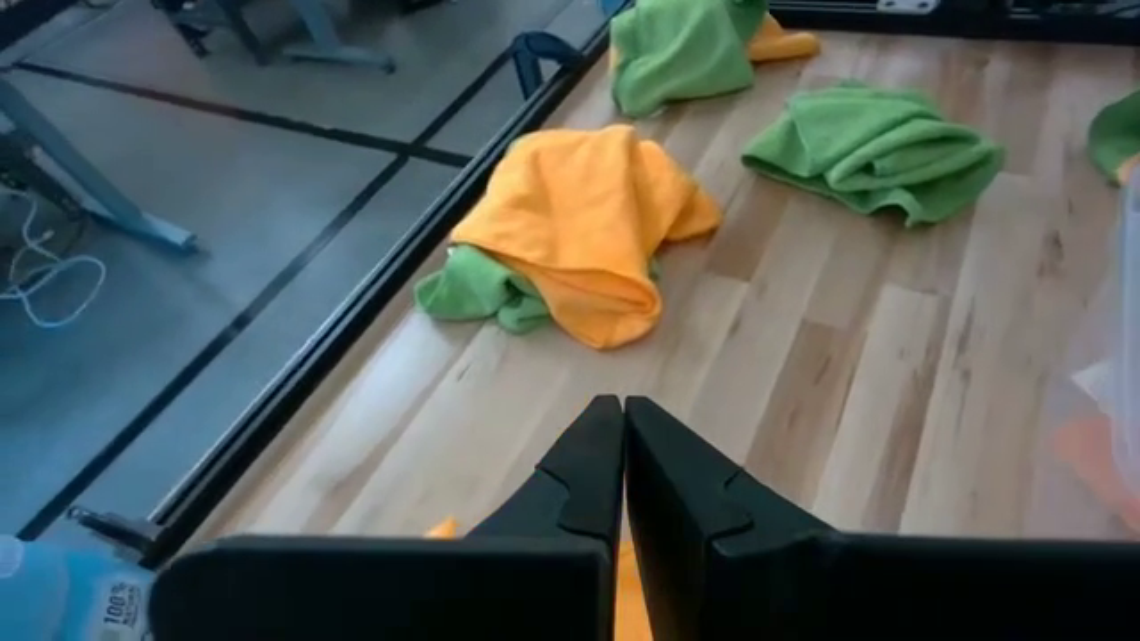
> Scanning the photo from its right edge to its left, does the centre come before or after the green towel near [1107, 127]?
after
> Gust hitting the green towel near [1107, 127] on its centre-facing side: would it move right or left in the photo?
right
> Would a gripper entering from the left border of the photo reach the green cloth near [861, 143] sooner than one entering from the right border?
no
